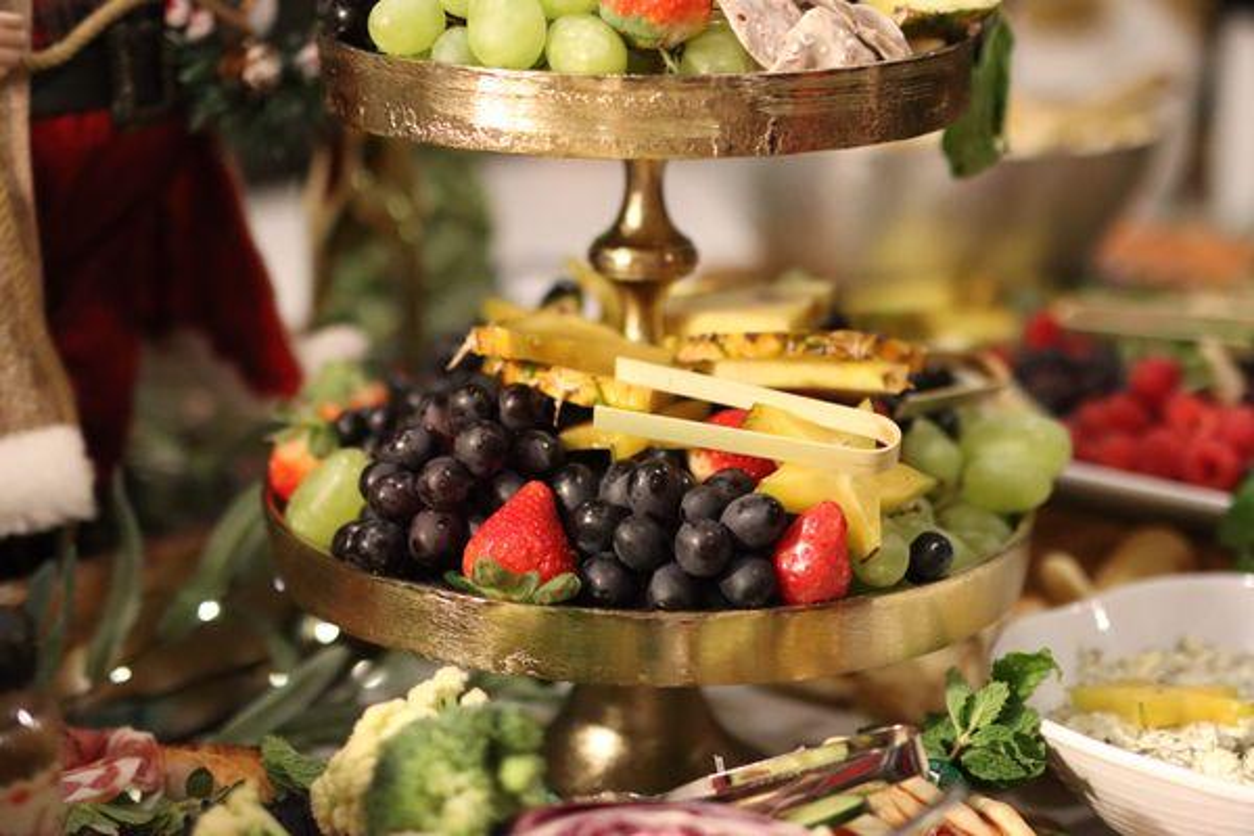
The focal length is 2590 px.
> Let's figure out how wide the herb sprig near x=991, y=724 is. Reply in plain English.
Probably around 52 mm.
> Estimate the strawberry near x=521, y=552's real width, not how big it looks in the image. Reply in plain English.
I'd put it at 48 mm.
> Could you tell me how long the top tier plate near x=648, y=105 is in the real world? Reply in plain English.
260 mm or so.
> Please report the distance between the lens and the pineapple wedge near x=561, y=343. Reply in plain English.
Around 1165 mm.
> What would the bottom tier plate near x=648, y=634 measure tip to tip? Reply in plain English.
It comes to about 290 mm.
